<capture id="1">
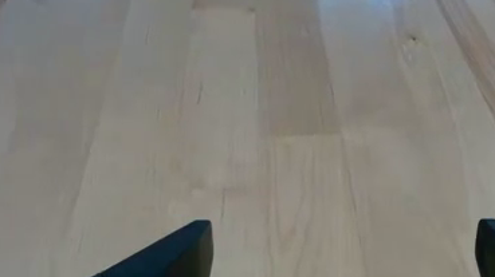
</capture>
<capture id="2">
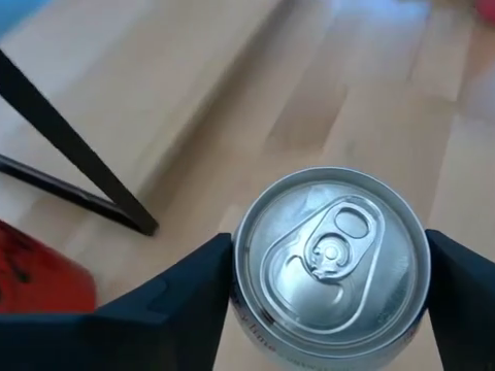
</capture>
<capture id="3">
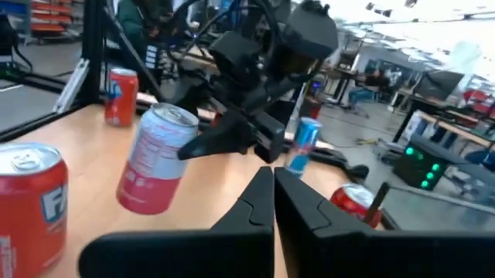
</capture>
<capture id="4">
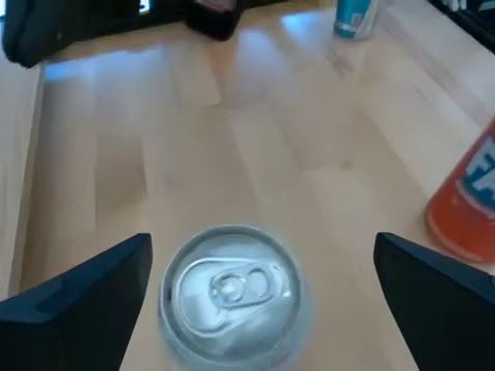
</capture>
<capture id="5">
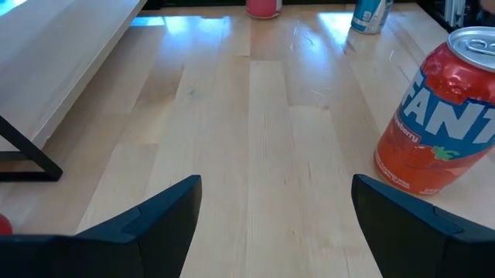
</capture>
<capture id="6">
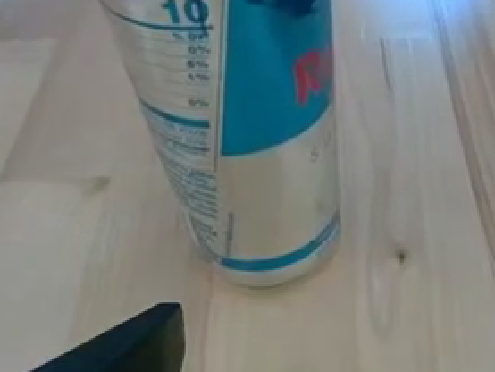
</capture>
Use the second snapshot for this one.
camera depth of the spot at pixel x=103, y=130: 0.238 meters.
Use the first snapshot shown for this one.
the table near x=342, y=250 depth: 0.200 meters.
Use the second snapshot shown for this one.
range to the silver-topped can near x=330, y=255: 0.087 meters.
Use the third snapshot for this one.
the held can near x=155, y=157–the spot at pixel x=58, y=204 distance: 0.092 meters.
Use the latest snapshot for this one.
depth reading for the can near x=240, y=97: 0.138 meters.
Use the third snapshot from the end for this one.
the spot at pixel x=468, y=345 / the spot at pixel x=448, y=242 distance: 0.207 meters.
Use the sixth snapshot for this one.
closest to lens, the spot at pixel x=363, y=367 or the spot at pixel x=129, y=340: The spot at pixel x=129, y=340.
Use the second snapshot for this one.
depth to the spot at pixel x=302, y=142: 0.272 meters.
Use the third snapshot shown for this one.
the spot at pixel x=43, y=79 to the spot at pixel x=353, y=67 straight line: 4.996 meters.
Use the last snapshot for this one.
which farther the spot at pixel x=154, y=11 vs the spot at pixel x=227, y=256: The spot at pixel x=227, y=256.
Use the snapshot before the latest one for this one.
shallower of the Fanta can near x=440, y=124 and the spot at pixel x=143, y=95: The Fanta can near x=440, y=124.
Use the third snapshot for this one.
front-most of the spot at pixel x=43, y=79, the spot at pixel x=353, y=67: The spot at pixel x=43, y=79.
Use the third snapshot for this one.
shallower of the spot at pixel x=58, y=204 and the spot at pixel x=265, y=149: The spot at pixel x=58, y=204.
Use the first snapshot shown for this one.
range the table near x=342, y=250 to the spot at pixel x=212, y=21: 0.198 meters.
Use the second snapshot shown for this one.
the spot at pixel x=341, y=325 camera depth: 0.081 meters.
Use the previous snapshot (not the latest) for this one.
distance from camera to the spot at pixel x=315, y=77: 0.334 meters.
